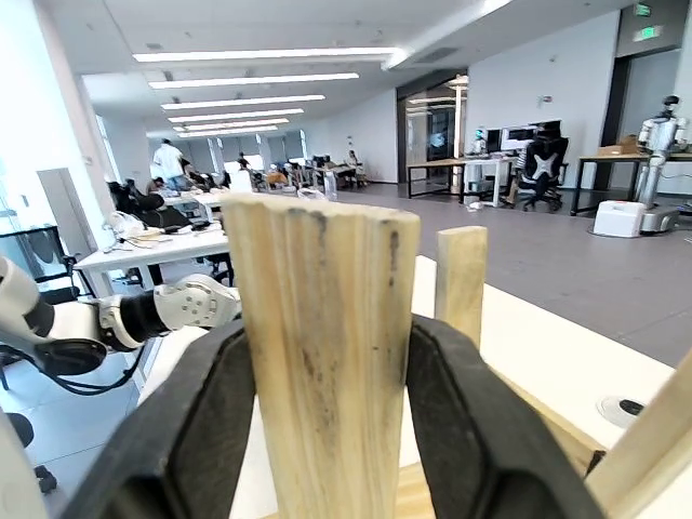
**What is the depth value of the point at <678, 386>?**
4.4in

**Is it more than 1.2in from the camera to the point at <442, 374>? (yes/no)**
yes

**The point at <363, 447> vs the point at <604, 407>: is the first one nearer the camera? (yes/no)**
yes

**What's the depth to the point at <251, 199>?**
2.8in

**how far is the point at <593, 412> from the point at <678, 386> in real life**
11.9in

